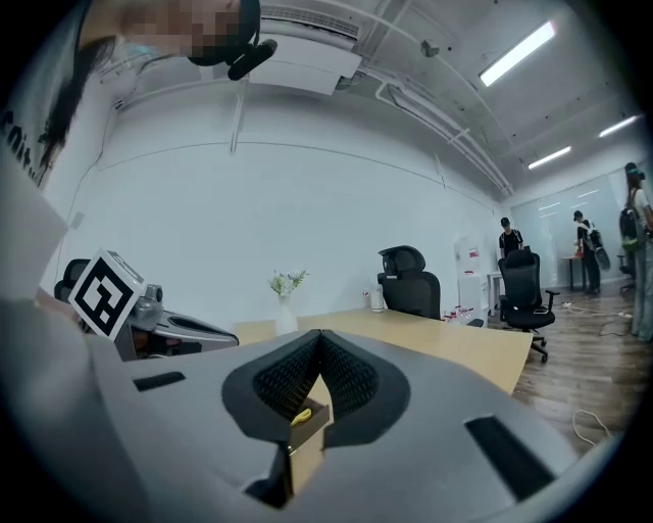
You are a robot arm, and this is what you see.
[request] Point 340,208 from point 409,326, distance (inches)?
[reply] approximately 36.7in
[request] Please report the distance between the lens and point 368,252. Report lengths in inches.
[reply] approximately 47.1in
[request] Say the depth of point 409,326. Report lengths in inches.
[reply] approximately 24.9in
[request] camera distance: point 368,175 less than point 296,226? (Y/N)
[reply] N
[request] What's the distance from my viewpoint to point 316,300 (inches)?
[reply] approximately 40.2in
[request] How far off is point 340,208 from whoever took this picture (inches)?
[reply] approximately 46.4in
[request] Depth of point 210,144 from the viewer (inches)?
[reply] approximately 36.8in
